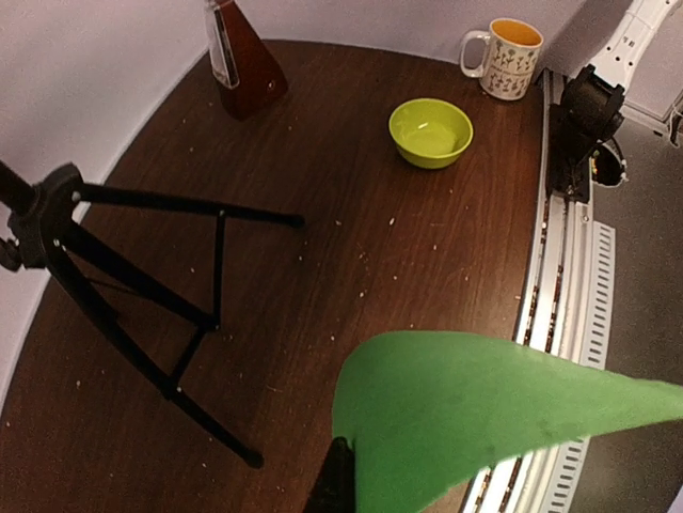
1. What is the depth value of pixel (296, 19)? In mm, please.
616 mm
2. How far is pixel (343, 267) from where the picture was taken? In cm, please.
43.7 cm
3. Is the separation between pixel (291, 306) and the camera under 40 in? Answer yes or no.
yes
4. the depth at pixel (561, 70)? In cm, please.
54.7 cm
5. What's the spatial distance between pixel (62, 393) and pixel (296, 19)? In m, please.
0.799 m
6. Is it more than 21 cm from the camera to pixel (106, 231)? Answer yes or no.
yes
